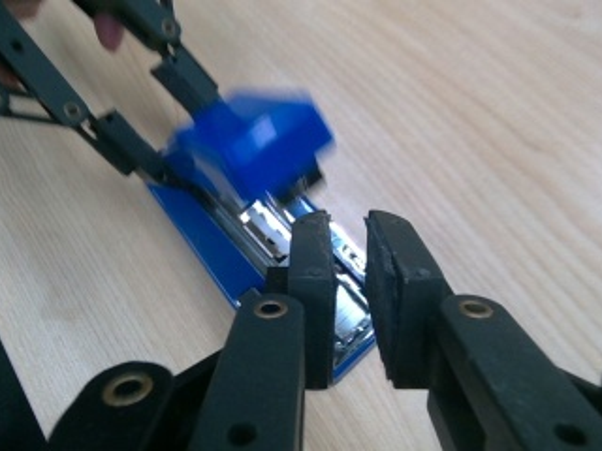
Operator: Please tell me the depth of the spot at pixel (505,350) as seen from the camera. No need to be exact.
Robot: Looks like 2 in.
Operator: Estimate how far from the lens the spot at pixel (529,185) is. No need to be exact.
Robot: Somewhere near 8 in.
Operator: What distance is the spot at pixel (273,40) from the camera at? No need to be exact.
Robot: The camera is 9 in from the spot at pixel (273,40).
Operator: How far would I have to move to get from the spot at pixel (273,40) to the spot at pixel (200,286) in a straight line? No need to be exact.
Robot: Looks like 6 in.
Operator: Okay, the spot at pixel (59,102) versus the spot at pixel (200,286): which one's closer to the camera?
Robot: Looks like the spot at pixel (59,102).
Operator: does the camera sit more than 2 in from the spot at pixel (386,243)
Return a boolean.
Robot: True
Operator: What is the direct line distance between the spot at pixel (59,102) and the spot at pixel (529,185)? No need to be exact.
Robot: About 8 in, straight-line.
